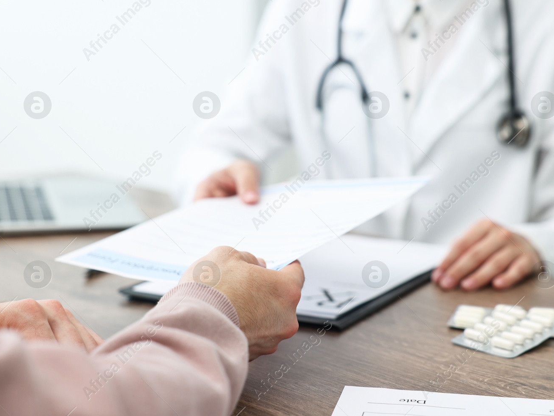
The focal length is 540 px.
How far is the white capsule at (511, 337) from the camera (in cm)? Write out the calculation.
Edges: (500, 334), (524, 340)
Physical size ≈ 2.7 cm
Apparent size = √((524 - 500)² + (340 - 334)²) = 25 px
Depth = focal length · physical size / apparent size = 540 · 2.7 / 25 = 58.3 cm
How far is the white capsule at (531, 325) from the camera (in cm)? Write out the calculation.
Edges: (519, 321), (543, 329)
Physical size ≈ 2.8 cm
Apparent size = √((543 - 519)² + (329 - 321)²) = 25 px
Depth = focal length · physical size / apparent size = 540 · 2.8 / 25 = 60.5 cm
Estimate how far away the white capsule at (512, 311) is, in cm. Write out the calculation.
Edges: (496, 305), (525, 316)
Physical size ≈ 3.8 cm
Apparent size = √((525 - 496)² + (316 - 305)²) = 31 px
Depth = focal length · physical size / apparent size = 540 · 3.8 / 31 = 66.2 cm
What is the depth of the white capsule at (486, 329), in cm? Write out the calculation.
Edges: (475, 323), (495, 334)
Physical size ≈ 2.5 cm
Apparent size = √((495 - 475)² + (334 - 323)²) = 23 px
Depth = focal length · physical size / apparent size = 540 · 2.5 / 23 = 58.7 cm
